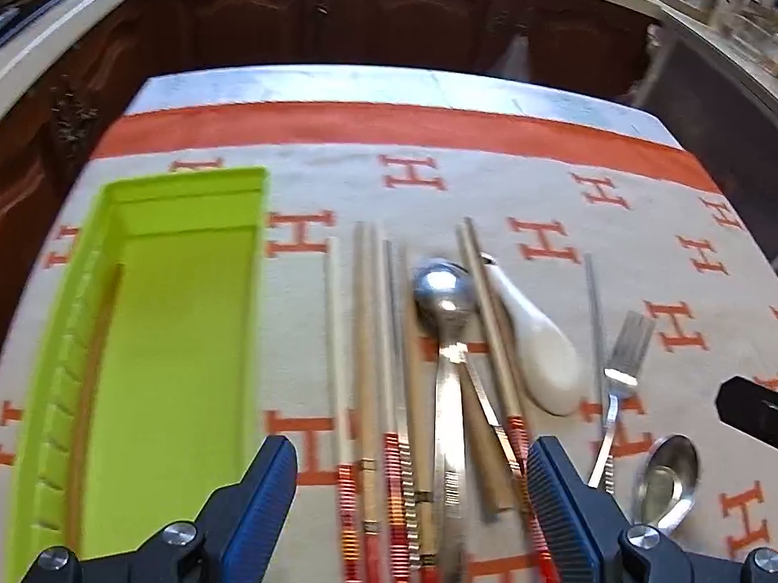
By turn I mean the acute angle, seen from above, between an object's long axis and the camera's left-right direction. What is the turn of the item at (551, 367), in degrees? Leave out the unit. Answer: 64
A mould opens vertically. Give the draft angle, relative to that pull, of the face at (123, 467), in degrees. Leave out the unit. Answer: 89
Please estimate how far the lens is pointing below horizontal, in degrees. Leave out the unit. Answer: 51
